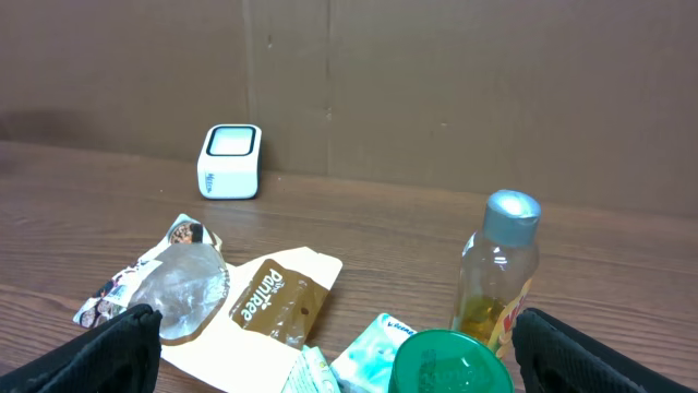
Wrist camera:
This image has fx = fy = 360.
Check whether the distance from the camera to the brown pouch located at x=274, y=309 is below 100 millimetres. No.
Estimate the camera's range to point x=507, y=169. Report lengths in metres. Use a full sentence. The distance from the camera to point x=507, y=169 is 0.583 metres.
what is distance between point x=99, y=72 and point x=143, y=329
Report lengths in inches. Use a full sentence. Point x=99, y=72 and point x=143, y=329 are 30.5 inches apart.
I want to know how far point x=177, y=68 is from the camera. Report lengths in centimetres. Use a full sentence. Along the camera's viewing axis, point x=177, y=68 is 63.6 centimetres out.
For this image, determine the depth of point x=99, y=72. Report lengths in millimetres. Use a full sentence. The camera sees point x=99, y=72 at a depth of 676 millimetres.
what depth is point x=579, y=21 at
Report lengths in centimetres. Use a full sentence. The camera sees point x=579, y=21 at a depth of 48.1 centimetres.
